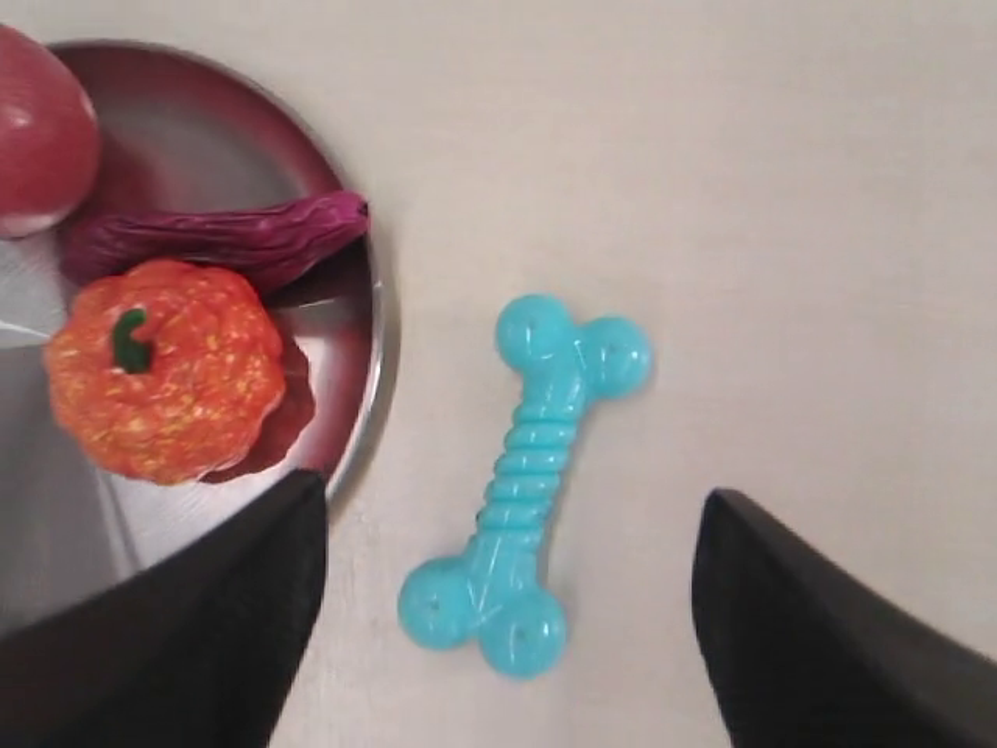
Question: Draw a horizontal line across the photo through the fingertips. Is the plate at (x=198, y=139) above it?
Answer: Yes.

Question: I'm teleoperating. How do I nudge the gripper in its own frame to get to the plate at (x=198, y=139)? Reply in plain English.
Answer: Measured from the fingertips in the gripper's own frame, the plate at (x=198, y=139) lies 4.9 in left, 1.6 in up and 9.1 in forward.

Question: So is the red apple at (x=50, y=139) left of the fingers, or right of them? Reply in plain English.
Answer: To reach the red apple at (x=50, y=139), the hand has to go left.

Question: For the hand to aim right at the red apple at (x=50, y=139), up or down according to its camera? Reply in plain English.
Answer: Judging by the wrist camera, the tool tip reaches alignment with the red apple at (x=50, y=139) by moving up.

